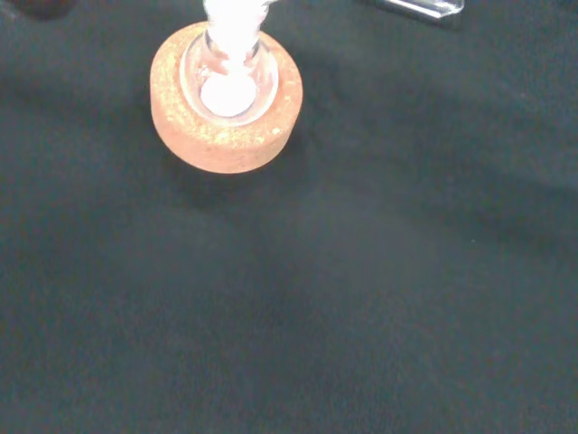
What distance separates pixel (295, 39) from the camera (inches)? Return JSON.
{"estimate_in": 13.7}

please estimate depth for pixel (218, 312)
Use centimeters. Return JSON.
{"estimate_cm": 27.3}

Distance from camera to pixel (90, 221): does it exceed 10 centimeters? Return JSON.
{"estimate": true}

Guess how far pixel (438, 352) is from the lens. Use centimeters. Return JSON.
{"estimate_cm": 29.0}

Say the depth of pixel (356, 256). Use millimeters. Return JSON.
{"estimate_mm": 300}

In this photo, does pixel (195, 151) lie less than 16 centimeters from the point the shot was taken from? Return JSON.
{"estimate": false}

